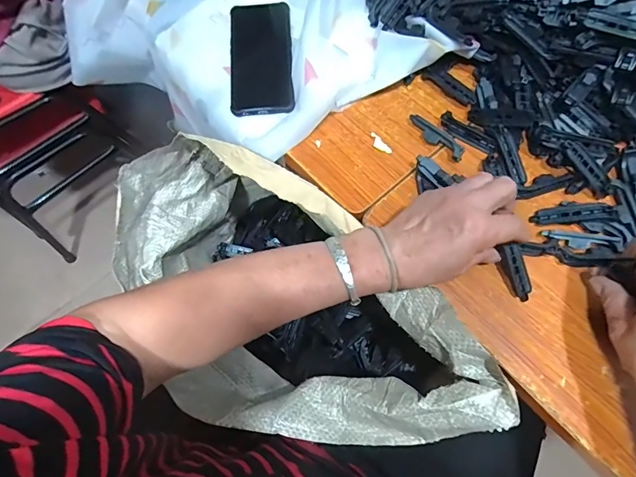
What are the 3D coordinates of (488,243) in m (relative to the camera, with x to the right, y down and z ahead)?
(0.139, 0.004, 0.306)

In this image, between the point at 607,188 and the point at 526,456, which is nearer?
the point at 607,188

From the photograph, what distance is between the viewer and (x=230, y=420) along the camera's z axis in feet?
1.142

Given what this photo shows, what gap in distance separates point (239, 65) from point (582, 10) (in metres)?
0.366

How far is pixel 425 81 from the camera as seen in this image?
0.467 m

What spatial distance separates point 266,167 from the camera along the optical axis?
1.334ft

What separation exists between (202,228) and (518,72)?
1.330 feet

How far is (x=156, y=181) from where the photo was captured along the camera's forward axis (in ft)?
1.464

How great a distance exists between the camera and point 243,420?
34.5cm

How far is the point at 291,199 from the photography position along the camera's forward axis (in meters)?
0.382

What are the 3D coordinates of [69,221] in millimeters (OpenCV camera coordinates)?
(-694, -46, 1109)

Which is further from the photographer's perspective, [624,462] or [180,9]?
[180,9]

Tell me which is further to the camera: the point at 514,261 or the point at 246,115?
the point at 246,115

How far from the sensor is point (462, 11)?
1.369ft

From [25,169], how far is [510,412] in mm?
947

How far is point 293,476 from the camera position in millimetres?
310

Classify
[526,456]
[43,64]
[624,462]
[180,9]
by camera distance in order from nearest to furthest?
[624,462]
[526,456]
[180,9]
[43,64]

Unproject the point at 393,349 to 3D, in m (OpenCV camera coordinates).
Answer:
(0.090, 0.132, 0.451)

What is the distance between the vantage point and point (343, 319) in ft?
1.533

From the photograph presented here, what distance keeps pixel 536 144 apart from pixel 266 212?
14.66 inches

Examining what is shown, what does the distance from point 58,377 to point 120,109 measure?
881 mm

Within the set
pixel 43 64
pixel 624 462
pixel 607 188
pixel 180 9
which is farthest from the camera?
pixel 43 64

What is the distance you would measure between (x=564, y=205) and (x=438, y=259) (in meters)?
0.176
